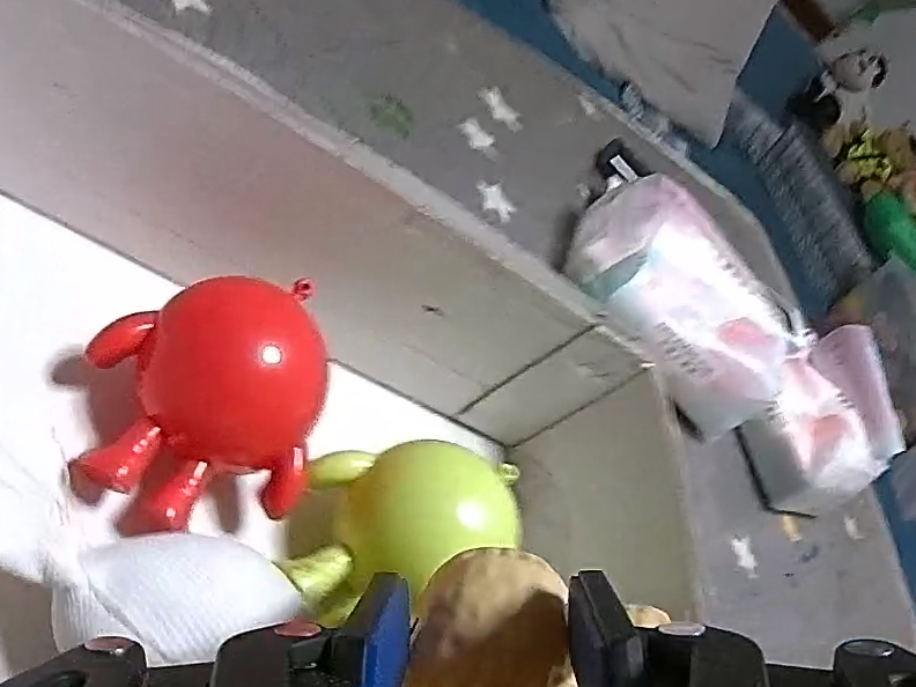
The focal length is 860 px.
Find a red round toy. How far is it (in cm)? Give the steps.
Position in the image: (231, 360)
Opposite edges: (197, 500), (209, 279)
Size in pixels = √((209 - 197)² + (500 - 279)²) = 221 px
Actual size ≈ 5.2 cm
Distance from the camera = focal length × actual size / size in pixels = 860 × 5.2 / 221 = 20.2 cm
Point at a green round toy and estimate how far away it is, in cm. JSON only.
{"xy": [418, 505], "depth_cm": 21.2}
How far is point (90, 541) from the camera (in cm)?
18.7
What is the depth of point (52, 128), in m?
0.196
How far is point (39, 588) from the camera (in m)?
0.171
